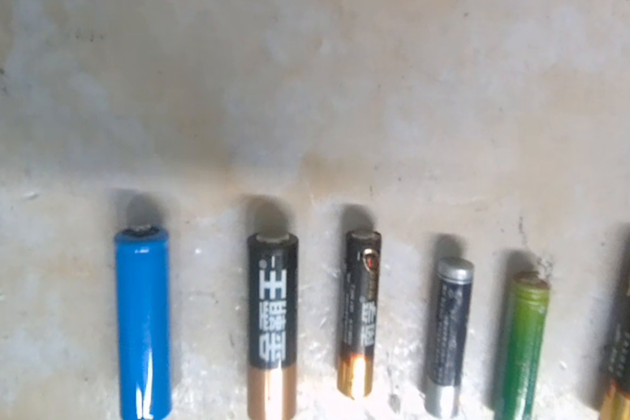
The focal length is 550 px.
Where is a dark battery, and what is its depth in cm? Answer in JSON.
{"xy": [364, 243], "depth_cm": 14.5}
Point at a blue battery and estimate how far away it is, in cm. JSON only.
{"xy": [141, 243], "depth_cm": 13.8}
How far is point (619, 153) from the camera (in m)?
0.154
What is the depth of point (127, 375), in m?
0.144
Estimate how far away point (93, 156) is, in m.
0.146
